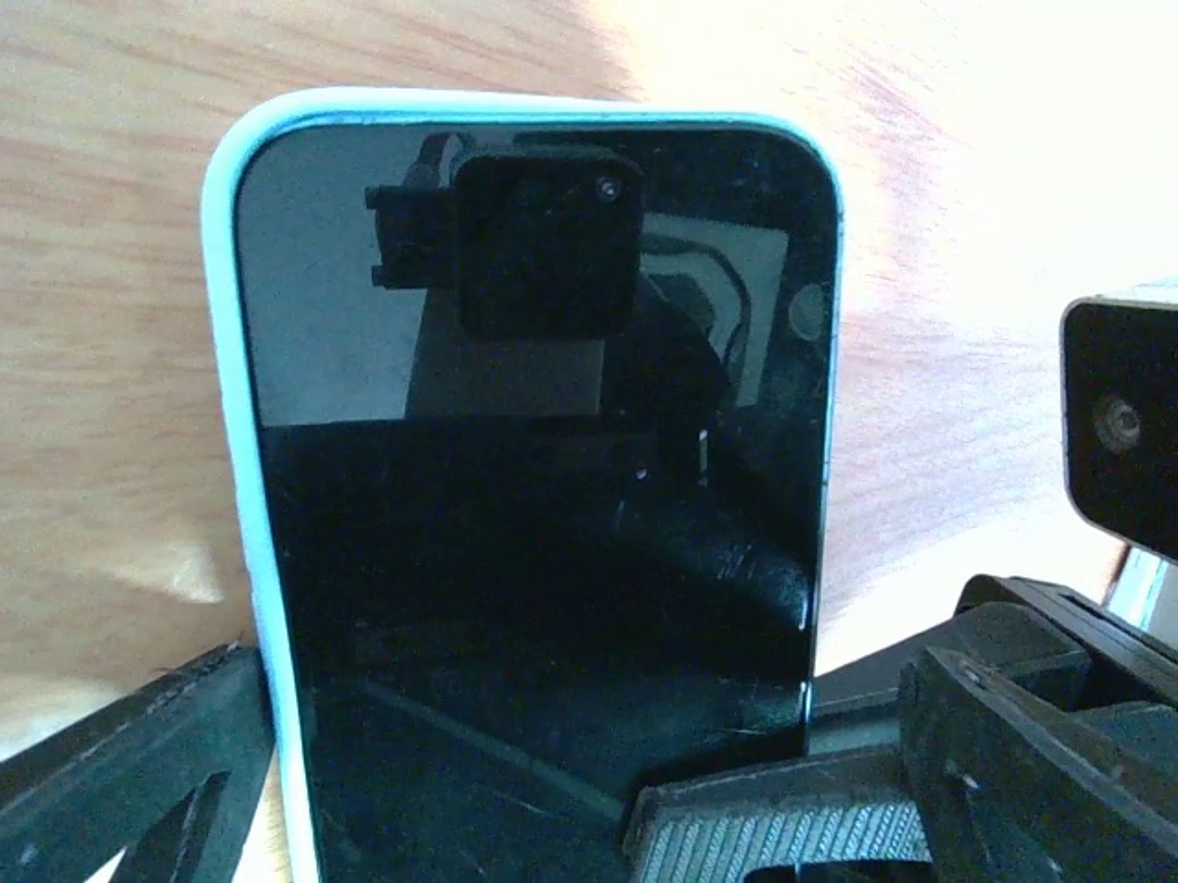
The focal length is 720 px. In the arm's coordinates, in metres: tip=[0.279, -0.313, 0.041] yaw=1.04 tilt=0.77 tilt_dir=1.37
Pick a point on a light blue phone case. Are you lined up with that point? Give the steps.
Light blue phone case: at (225, 366)
Going straight down, the gripper lands at: (588, 691)
Gap right in the picture ≈ -0.035 m
Gap up in the picture ≈ 0.043 m
Picture right, in the arm's axes = (cos(yaw), sin(yaw)) = (cos(1.04), sin(1.04)) = (0.506, 0.862)
Picture up, in the arm's axes = (-sin(yaw), cos(yaw)) = (-0.862, 0.506)
Move = gap right × picture right + gap up × picture up = -0.035 × (0.506, 0.862) + 0.043 × (-0.862, 0.506) = (-0.055, -0.008) m
Goal = tip + move = (0.279, -0.313) + (-0.055, -0.008) = (0.224, -0.321) m
Distance to move = √((-0.055)² + (-0.008)²) = 0.056 m
Lined up (within 0.02 m)? 0.056 ≥ 0.02, so no
